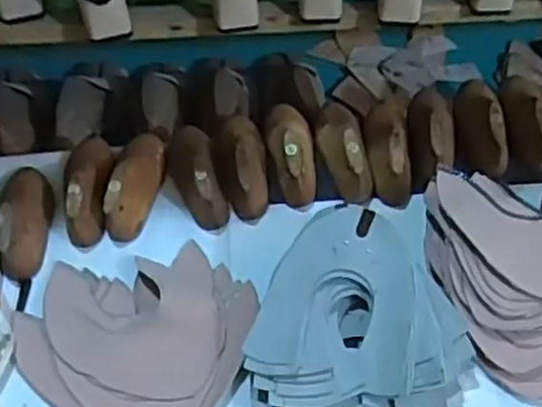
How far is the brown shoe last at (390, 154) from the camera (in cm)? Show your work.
Opposite edges: (380, 102), (395, 207)
Real size ≈ 11.9 cm
Size in pixels = √((395 − 380)² + (207 − 102)²) = 106 px
Focal length ≈ 730 px
Depth = focal length × real size / size in pixels = 730 × 11.9 / 106 = 82.0 cm
